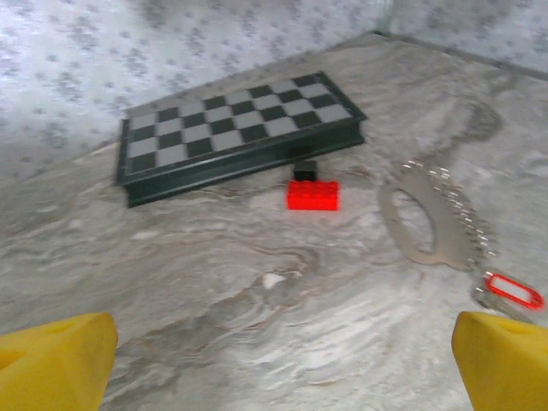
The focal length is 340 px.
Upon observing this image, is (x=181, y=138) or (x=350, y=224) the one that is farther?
(x=181, y=138)

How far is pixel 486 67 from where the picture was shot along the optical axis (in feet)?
2.029

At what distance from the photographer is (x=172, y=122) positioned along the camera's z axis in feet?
1.731

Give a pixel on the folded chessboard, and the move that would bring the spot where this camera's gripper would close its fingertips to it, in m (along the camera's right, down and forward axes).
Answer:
(240,137), offset (-0.055, -0.132, 0.382)

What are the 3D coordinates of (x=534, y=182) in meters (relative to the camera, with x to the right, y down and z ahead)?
(0.310, -0.028, 0.401)

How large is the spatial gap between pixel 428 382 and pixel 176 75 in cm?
61.3

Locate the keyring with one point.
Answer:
(424,224)

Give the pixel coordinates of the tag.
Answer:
(514,291)

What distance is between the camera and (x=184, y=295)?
0.350m

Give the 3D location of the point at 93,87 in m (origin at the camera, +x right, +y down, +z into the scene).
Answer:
(-0.309, -0.198, 0.557)

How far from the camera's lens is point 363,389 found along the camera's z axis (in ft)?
0.880

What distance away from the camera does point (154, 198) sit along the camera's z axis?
45.9cm

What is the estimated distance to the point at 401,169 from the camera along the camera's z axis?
1.470 feet

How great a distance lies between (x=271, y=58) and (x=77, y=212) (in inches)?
19.52

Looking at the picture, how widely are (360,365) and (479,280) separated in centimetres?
14.5

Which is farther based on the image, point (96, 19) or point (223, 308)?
point (96, 19)

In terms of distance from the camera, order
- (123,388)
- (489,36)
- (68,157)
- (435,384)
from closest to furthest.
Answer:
(435,384)
(123,388)
(68,157)
(489,36)

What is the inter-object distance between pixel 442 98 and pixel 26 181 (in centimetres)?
70.4

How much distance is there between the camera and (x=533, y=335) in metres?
0.073

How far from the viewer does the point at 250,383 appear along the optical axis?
11.09 inches
